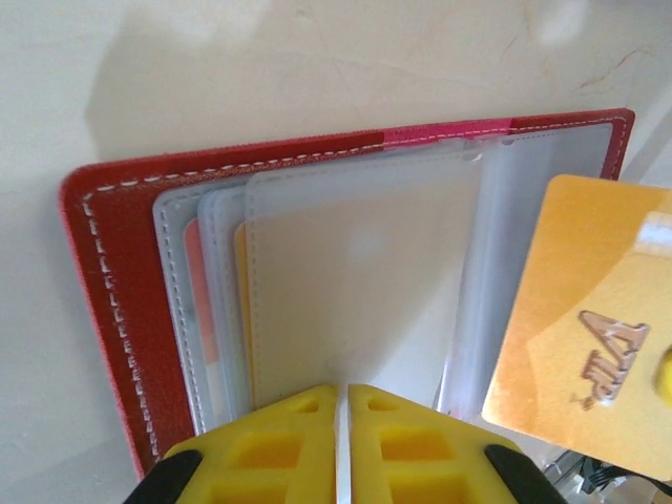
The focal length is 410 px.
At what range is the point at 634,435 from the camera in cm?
10.6

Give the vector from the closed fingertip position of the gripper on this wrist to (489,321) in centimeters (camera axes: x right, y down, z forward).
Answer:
(4.7, -1.3, 3.6)

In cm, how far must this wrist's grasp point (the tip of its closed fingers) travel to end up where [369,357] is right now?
1.2

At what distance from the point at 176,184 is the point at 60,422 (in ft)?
0.15

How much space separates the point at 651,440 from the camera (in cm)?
10.5

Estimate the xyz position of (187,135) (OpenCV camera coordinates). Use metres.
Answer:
(-0.024, -0.019, 0.066)

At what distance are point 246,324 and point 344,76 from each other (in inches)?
1.97

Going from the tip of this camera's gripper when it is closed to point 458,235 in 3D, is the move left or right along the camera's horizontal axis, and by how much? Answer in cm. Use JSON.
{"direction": "right", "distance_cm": 2.9}

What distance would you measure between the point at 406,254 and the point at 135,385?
0.06m

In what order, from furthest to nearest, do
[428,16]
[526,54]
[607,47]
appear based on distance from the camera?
[607,47] → [526,54] → [428,16]

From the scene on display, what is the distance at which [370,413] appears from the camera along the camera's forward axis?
76 mm

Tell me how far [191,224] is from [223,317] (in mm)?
18

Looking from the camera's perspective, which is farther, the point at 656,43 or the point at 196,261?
the point at 656,43

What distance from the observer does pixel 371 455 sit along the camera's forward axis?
63 mm

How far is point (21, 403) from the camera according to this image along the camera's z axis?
0.07 metres

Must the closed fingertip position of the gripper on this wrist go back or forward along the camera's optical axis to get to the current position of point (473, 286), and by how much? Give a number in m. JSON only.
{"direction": "forward", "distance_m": 0.023}

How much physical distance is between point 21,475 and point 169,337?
3.5cm

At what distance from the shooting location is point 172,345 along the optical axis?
70 millimetres

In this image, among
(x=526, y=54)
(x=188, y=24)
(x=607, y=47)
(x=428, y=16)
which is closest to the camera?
(x=188, y=24)

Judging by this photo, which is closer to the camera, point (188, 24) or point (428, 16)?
point (188, 24)

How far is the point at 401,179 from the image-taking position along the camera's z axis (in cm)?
8.4

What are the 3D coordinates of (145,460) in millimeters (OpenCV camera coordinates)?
(-36, 39, 77)

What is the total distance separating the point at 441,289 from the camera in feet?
0.35

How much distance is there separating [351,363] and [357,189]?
41 millimetres

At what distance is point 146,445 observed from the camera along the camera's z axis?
7.6 centimetres

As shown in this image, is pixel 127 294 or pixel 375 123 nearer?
pixel 127 294

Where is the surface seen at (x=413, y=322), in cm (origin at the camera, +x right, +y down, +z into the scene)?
(1.9, 1.8, 10.4)
